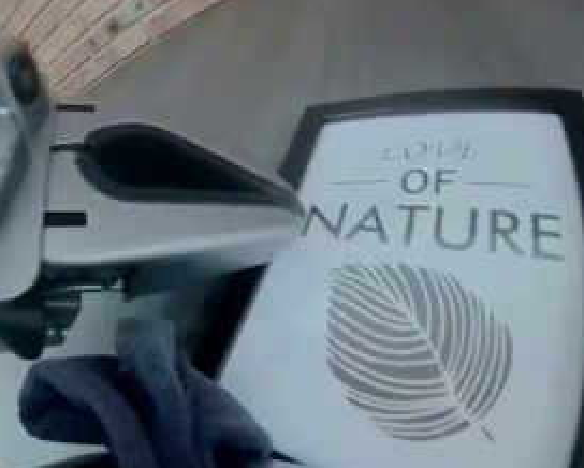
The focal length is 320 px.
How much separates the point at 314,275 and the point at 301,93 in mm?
169

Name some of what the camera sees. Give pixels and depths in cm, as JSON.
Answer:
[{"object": "cloth", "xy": [136, 396], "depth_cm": 7.2}]

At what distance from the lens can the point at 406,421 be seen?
0.330 feet

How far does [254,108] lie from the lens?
10.75 inches

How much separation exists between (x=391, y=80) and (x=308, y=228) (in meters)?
0.134

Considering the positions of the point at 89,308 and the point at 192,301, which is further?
the point at 89,308

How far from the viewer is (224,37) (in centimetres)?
44.4

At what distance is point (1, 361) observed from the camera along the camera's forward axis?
199 mm

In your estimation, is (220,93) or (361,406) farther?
(220,93)

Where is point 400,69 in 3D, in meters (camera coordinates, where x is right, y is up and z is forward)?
(0.080, 0.113, 0.231)

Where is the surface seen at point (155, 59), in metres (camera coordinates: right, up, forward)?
(-0.235, 0.348, 0.565)

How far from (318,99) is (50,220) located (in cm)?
21.1

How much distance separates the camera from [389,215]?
6.05 inches

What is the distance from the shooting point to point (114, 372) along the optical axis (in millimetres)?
74

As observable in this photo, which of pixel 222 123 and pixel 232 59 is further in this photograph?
pixel 232 59

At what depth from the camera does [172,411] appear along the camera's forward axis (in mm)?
72

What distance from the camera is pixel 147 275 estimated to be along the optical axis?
0.330 ft

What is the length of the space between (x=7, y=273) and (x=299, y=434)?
10.9 cm
